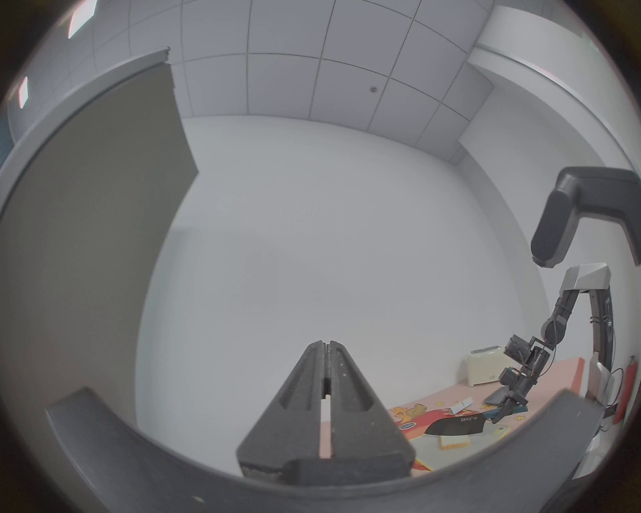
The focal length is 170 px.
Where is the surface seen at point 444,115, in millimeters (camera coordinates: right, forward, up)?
(1283, 1292, 1499)

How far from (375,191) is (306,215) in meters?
0.53

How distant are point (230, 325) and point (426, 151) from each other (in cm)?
248.8

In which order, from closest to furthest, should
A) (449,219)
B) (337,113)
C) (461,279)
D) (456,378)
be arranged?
(456,378) → (461,279) → (449,219) → (337,113)

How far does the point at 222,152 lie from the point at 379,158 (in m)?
1.23

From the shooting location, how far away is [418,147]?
1685mm

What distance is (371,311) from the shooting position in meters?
0.73

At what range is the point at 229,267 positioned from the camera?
687 millimetres

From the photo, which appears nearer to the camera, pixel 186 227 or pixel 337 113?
pixel 186 227

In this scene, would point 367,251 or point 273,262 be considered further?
point 367,251

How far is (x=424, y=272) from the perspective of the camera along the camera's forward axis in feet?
2.92

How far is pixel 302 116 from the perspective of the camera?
53.93 inches

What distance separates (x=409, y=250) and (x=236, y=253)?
893 mm

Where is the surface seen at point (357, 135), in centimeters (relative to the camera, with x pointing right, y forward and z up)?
(32.2, 146.7, 117.5)

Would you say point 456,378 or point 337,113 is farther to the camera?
point 337,113

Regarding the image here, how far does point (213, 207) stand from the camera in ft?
2.61

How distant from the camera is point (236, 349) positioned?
1.832ft

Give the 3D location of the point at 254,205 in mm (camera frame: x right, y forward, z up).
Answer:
(-360, 849, 261)

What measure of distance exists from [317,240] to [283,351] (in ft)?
1.67

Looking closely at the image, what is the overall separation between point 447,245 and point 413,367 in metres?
0.81

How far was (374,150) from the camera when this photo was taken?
138.5 cm

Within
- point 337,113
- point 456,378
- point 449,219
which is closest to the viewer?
point 456,378

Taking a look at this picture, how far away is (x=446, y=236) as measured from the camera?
3.523 ft
